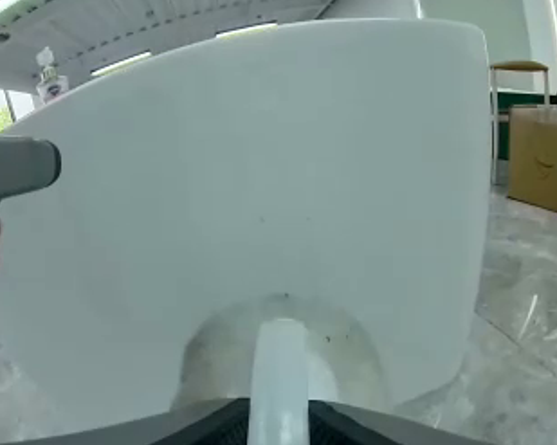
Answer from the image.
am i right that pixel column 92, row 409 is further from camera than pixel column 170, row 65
yep
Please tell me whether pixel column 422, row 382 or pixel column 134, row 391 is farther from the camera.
pixel column 422, row 382
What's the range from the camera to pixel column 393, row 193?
28 centimeters
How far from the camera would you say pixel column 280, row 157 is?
26 centimeters
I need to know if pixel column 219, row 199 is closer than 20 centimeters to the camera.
nope
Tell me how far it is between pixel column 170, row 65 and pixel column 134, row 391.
39 centimeters
